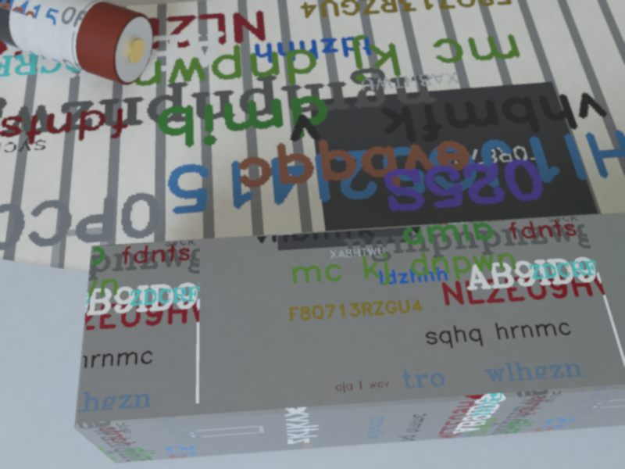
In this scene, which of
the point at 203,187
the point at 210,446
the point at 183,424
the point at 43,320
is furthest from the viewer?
the point at 203,187

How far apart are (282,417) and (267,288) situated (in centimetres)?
3.2

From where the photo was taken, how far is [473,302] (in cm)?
17.3

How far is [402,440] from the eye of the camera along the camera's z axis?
0.193 m

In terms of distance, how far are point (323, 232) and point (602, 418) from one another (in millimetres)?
90

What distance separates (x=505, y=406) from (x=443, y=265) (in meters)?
0.037

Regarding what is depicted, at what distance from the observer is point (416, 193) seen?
9.28 inches

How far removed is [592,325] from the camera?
17.0cm

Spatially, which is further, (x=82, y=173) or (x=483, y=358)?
(x=82, y=173)

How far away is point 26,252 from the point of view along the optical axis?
0.736ft

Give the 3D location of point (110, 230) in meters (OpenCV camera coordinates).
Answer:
(-0.066, -0.001, 0.229)

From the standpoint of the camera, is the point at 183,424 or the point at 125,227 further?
the point at 125,227

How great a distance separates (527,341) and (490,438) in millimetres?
42

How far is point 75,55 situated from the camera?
245mm

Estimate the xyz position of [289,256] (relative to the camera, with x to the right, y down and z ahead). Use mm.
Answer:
(-6, 6, 179)

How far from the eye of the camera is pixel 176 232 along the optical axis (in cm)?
22.8

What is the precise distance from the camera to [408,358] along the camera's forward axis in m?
0.166

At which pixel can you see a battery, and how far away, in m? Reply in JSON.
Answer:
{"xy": [80, 35], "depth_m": 0.240}
